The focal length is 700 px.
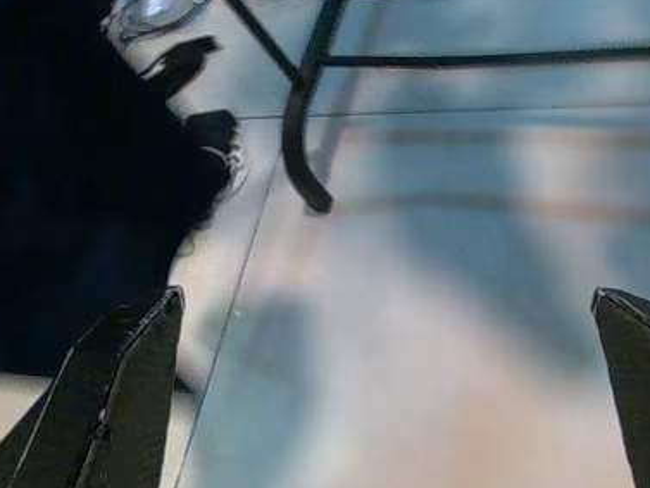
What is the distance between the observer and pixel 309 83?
85.7cm

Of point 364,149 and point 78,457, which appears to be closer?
point 78,457

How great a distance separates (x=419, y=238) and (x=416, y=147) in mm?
135

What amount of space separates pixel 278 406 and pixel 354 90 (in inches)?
17.92

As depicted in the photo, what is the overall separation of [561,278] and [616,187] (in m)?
0.125

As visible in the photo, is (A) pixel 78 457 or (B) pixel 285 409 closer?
(A) pixel 78 457

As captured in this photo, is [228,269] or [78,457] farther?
[228,269]

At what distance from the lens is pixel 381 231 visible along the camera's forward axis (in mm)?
875

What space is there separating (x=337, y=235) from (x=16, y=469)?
32.68 inches

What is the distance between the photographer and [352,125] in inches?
38.40

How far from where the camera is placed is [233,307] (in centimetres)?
91.7

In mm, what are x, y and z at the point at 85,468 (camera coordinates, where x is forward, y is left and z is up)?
(72, 25, -23)

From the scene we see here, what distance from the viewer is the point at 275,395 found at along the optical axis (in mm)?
843

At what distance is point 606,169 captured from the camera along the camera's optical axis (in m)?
0.794

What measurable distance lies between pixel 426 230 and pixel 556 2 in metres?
0.357

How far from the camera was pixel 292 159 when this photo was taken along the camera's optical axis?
85.8 centimetres

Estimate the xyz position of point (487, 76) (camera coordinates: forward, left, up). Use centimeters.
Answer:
(90.5, -21.3, 22.0)

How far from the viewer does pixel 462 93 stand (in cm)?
91.1

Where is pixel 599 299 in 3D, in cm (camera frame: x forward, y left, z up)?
(11.5, -4.5, -0.9)

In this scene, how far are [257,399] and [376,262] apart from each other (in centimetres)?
22.0

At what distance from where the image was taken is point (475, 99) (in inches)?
35.35
